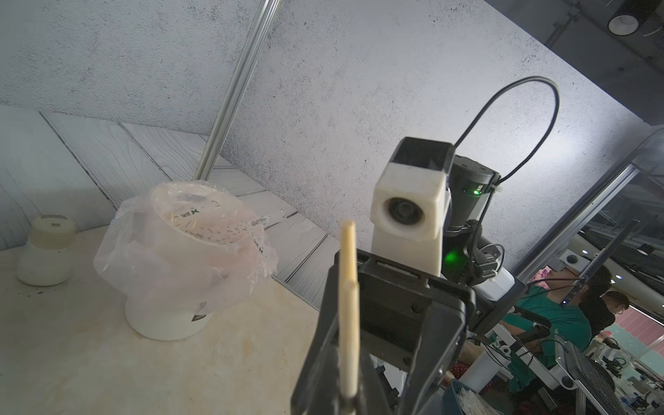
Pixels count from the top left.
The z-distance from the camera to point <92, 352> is 375 mm.
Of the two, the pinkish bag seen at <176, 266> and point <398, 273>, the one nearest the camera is point <398, 273>.
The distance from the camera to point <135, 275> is 309 mm.
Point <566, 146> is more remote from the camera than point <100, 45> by 208 mm.
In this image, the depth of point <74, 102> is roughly 414 mm.
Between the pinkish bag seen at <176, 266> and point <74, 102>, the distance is 360 mm.
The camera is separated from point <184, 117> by 631 mm.
